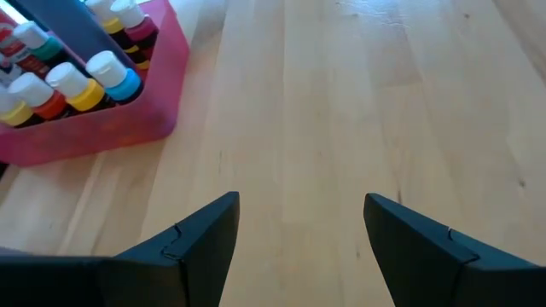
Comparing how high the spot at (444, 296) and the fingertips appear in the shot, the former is lower.
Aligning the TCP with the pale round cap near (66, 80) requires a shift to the left.
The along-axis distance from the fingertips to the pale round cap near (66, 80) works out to 16.8 cm.
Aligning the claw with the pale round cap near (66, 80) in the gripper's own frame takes 20.6 cm to the left and 3.5 cm up.
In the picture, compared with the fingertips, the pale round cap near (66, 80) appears higher.
